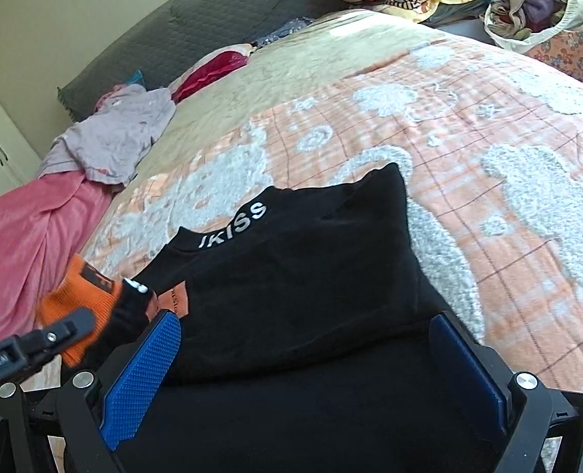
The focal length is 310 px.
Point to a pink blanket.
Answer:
(21,240)

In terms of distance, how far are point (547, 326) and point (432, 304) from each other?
8.1 centimetres

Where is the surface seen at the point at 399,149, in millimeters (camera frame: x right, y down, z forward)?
(123, -99, 334)

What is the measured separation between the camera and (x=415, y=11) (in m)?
1.097

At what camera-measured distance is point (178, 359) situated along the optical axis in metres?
0.251

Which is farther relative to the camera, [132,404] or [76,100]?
[76,100]

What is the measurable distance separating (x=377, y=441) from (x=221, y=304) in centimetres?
18.7

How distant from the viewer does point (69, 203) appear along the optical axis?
0.701 meters

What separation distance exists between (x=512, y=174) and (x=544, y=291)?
0.125m

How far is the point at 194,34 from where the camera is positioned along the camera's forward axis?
5.333ft

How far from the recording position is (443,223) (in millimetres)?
237

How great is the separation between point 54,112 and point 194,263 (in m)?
2.666

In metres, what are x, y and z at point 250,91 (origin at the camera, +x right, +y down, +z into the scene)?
(-0.124, -0.431, 0.860)

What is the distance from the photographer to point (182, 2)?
4.953 ft

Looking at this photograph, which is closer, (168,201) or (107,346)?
(107,346)

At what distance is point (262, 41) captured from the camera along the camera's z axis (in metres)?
1.543

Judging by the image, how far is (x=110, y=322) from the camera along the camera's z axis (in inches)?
7.40

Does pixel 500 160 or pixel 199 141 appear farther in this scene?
pixel 199 141

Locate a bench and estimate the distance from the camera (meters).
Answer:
(470, 28), 1.072 meters
